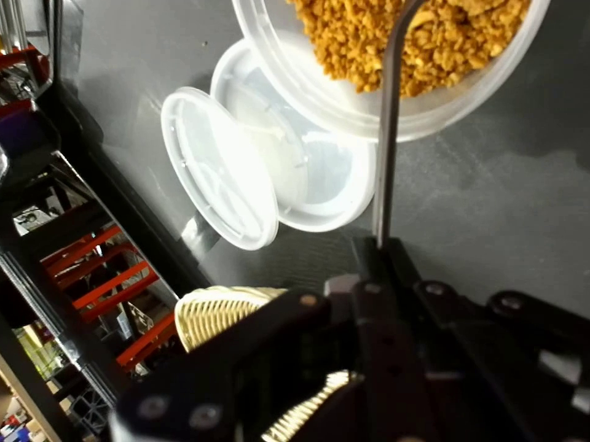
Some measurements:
How far does the spot at pixel <99, 255> lie from the point of view of this shot (cm)?

254.1 cm

Report the point-to-point distance between the spot at pixel <418, 367> and the spot at pixel <567, 334>. Use cm.

4.3 cm

Estimate the distance from the camera to the spot at pixel <268, 83>. Use cm.

25.3 cm

How far into the scene is the spot at pixel <570, 86>, counting from the camera (cm)?

16.1 cm

Which one is deeper in the image, the spot at pixel <567, 334> or the spot at pixel <342, 108>?

the spot at pixel <342, 108>

Which is more close to camera, the spot at pixel <418, 367> or the spot at pixel <440, 123>?

the spot at pixel <418, 367>

